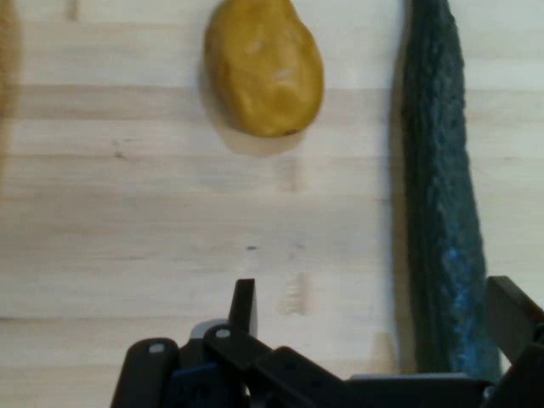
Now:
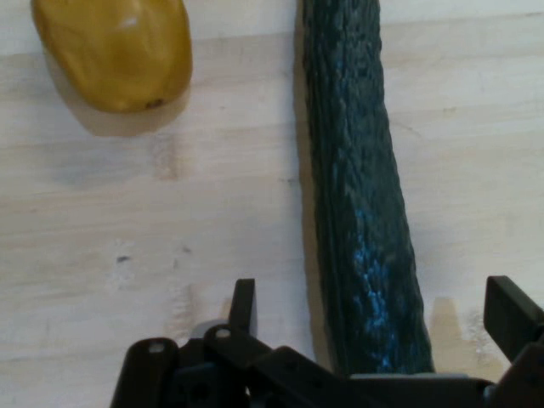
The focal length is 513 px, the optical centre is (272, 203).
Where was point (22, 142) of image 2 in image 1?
[179, 152]
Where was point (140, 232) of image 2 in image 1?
[266, 229]
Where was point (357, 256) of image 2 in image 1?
[446, 256]
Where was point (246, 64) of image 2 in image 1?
[352, 109]
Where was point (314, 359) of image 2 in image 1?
[398, 340]
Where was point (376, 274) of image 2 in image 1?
[461, 271]
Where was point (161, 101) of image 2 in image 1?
[295, 131]
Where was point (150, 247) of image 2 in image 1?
[272, 241]
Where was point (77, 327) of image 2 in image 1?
[216, 296]
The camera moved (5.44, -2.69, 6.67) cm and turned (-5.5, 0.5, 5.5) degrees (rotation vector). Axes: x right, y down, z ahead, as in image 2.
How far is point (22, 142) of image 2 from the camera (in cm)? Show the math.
In image 1: (179, 152)
Lens distortion: small
Corrected for the turn = (179, 152) rotated by (5.5, -0.5, -5.5) degrees = (166, 111)
Disparity in x = 166 - 22 = 144 px
Pixels from centre = 166 - 272 = -106 px
Depth = (focal length * move right - pixels from centre * move ahead) / disparity = (513 * 5.44 - (-106) * 6.67) / 144 = (2790.72 - (-707.02)) / 144 = 3497.74 / 144 = 24.3 cm
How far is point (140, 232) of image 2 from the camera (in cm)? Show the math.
In image 1: (266, 229)
Lens distortion: small
Corrected for the turn = (266, 229) rotated by (5.5, -0.5, -5.5) degrees = (262, 180)
Disparity in x = 262 - 140 = 122 px
Pixels from centre = 262 - 272 = -10 px
Depth = (focal length * move right - pixels from centre * move ahead) / disparity = (513 * 5.44 - (-10) * 6.67) / 122 = (2790.72 - (-66.7)) / 122 = 2857.42 / 122 = 23.4 cm
